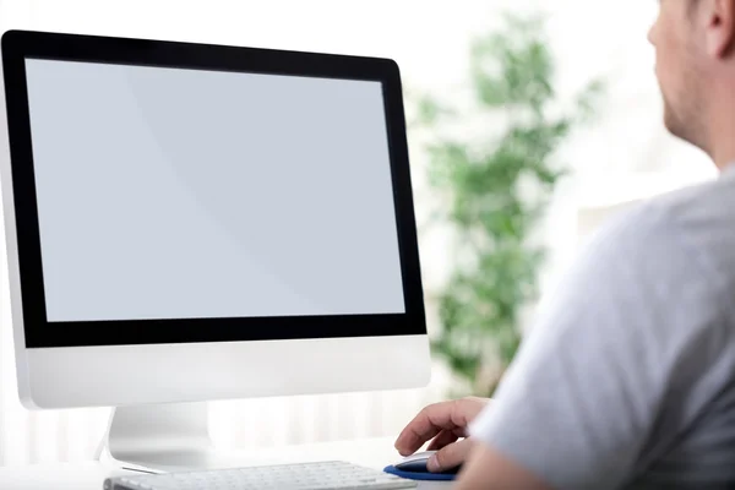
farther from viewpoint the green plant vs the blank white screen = The green plant
